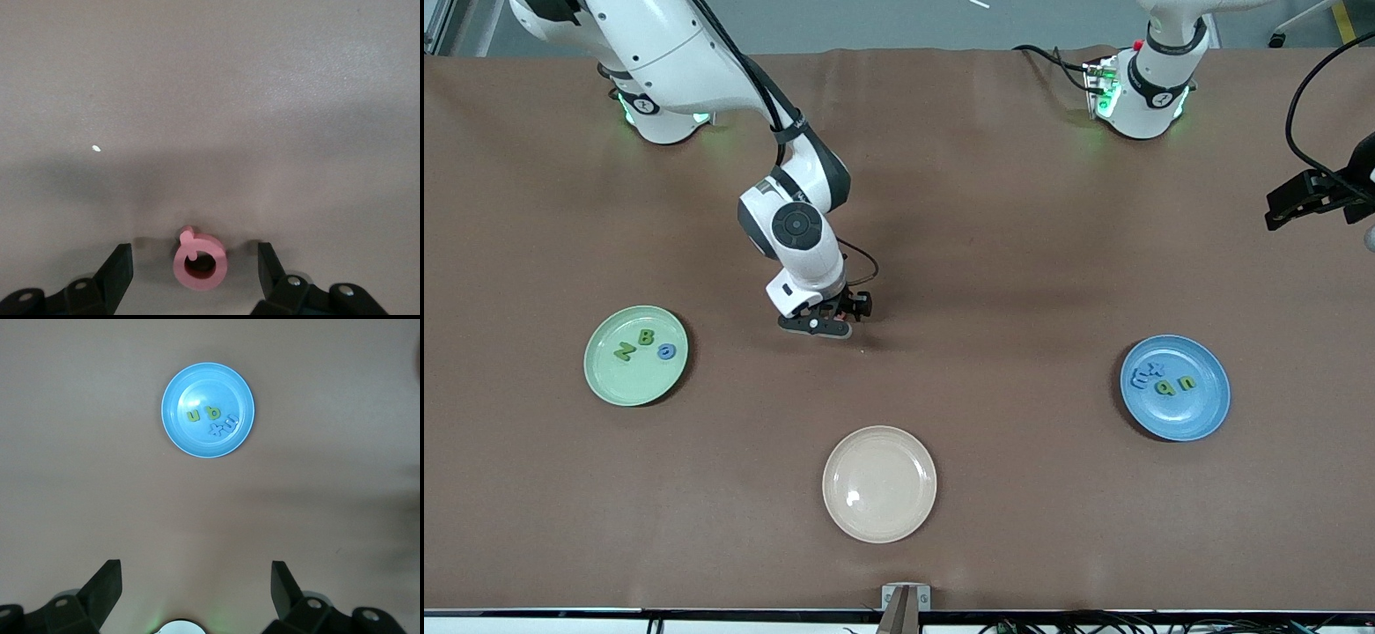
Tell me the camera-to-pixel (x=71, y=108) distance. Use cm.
14.9 cm.
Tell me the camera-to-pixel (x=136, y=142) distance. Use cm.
15.0 cm.
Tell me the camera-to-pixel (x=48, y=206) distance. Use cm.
15.7 cm.
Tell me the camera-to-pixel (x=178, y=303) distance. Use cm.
16.1 cm.
